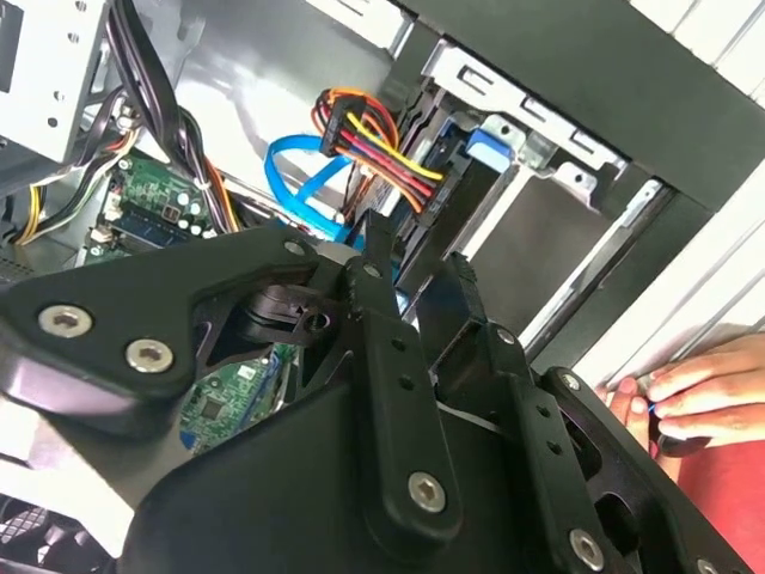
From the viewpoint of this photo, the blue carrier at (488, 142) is 17.5 centimeters away.
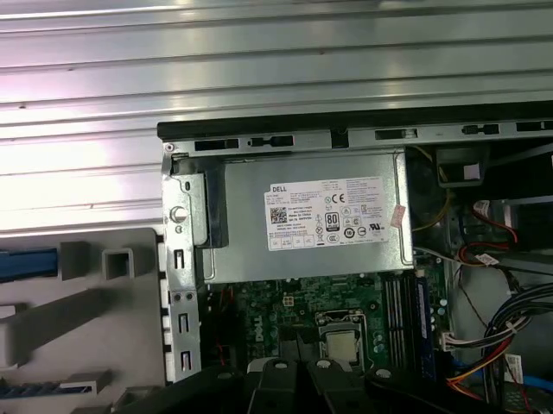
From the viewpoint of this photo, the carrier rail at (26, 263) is 28.8 centimeters away.
